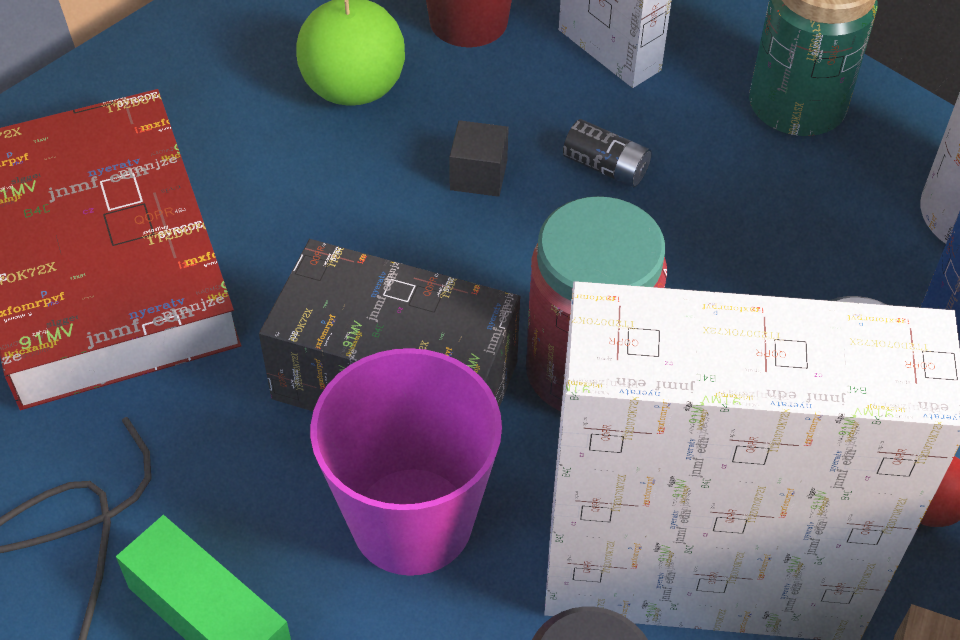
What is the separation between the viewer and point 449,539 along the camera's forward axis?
2.384 ft

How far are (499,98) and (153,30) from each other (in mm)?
246

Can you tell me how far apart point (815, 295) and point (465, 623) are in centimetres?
29.6

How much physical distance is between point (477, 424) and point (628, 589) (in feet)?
0.362

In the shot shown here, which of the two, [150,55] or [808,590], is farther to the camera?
[150,55]

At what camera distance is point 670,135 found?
94.6cm

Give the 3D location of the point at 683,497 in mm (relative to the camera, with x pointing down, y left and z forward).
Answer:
(77, -89, 637)

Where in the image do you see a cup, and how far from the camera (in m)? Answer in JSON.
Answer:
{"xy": [407, 454], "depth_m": 0.781}

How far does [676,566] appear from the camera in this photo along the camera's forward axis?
0.688 m

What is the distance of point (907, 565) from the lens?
30.01 inches

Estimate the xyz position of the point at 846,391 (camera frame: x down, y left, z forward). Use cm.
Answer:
(2.9, -14.6, 58.2)

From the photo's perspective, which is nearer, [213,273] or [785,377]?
[785,377]

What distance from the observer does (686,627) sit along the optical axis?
0.739 m

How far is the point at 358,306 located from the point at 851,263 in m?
0.309

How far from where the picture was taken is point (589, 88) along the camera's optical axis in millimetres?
972

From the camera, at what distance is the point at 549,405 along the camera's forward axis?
82.1cm

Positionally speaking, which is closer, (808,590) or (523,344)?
(808,590)

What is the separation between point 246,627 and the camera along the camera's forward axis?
0.701 meters
